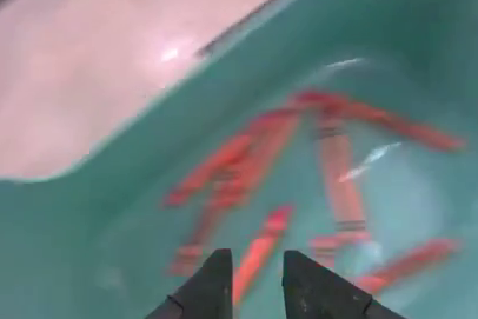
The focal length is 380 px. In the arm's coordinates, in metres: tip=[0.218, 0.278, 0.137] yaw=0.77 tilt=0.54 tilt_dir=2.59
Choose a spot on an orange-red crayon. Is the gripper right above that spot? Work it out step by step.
Orange-red crayon: pixel (261, 247)
Going straight down, the gripper lands at: (273, 265)
Offset right in the image ≈ -0.007 m
Offset up in the image ≈ 0.011 m
Image right, in the arm's axes = (cos(yaw), sin(yaw)) = (cos(0.77), sin(0.77)) = (0.718, 0.696)
Image up, in the arm's axes = (-sin(yaw), cos(yaw)) = (-0.696, 0.718)
Move = offset right · image right + offset up · image up = -0.007 · (0.718, 0.696) + 0.011 · (-0.696, 0.718) = (-0.013, 0.003) m
New position = tip + move = (0.218, 0.278) + (-0.013, 0.003) = (0.205, 0.281) m
Distance to move = √((-0.013)² + 0.003²) = 0.013 m
Lined up (within 0.02 m)? 0.013 < 0.02, so yes
